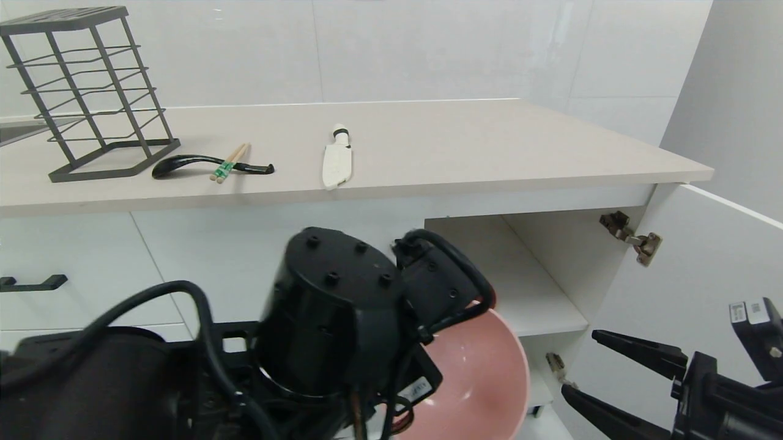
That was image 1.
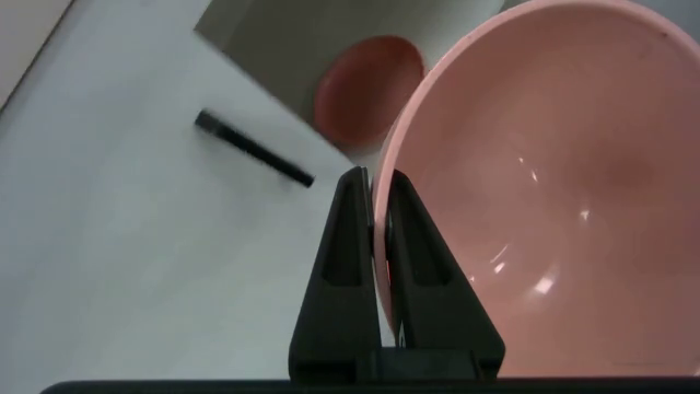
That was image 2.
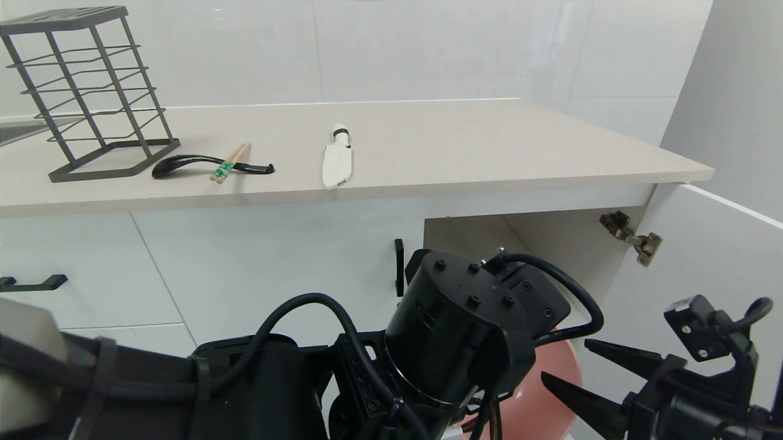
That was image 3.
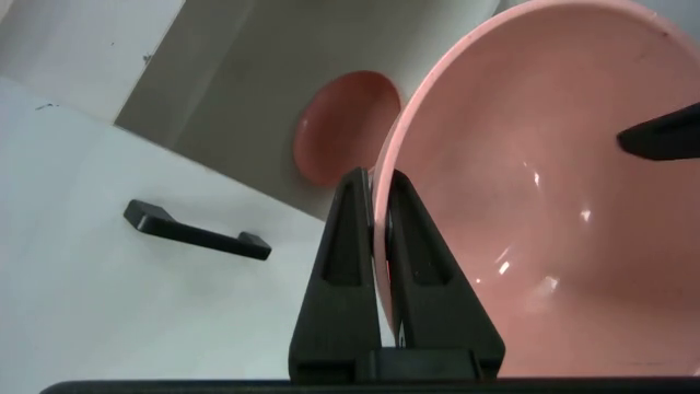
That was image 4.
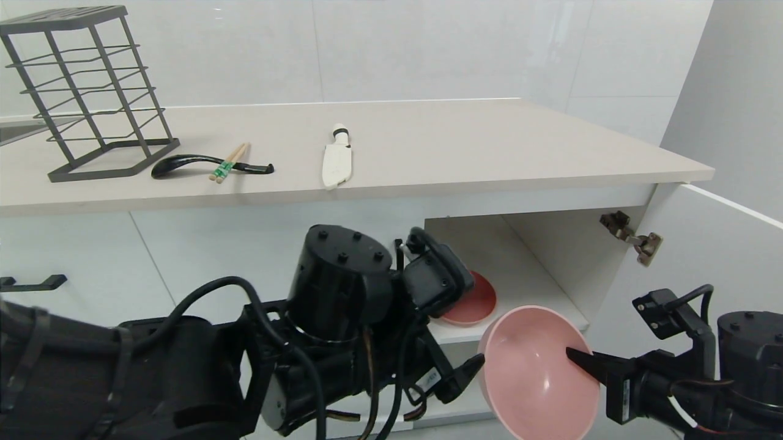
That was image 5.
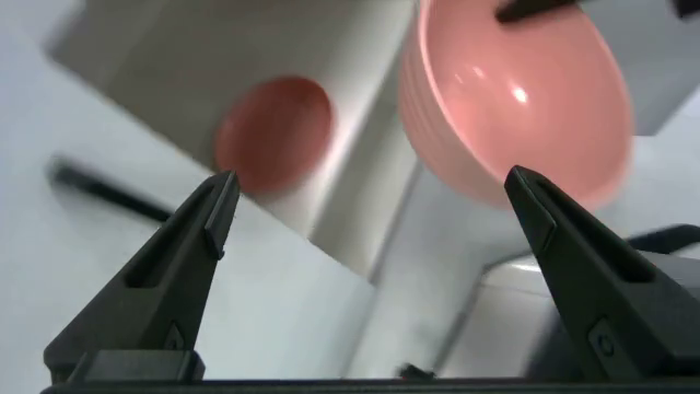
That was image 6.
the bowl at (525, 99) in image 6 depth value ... 10.3 inches
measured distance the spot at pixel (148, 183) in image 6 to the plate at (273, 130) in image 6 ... 11.9 inches
